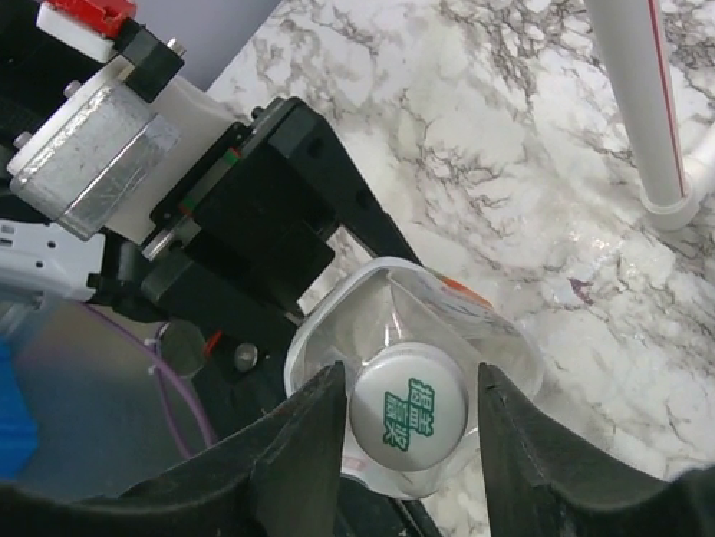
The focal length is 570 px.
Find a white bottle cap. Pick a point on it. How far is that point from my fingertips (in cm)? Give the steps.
Where the fingertips would meet: at (410, 376), depth ≈ 14.9 cm
White bottle cap: at (409, 395), depth ≈ 13.7 cm
Forward = object depth - fingertip depth = 13.7 - 14.9 = -1.2 cm
Right of the fingertips ≈ 0.0 cm
Down from the fingertips ≈ 0.3 cm
Straight-line distance = sqrt(forward^2 + right^2 + down^2) = sqrt((-1.2)^2 + 0.0^2 + 0.3^2) = 1.2 cm
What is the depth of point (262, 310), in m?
0.229
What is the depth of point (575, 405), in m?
0.417
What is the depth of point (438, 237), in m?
0.503
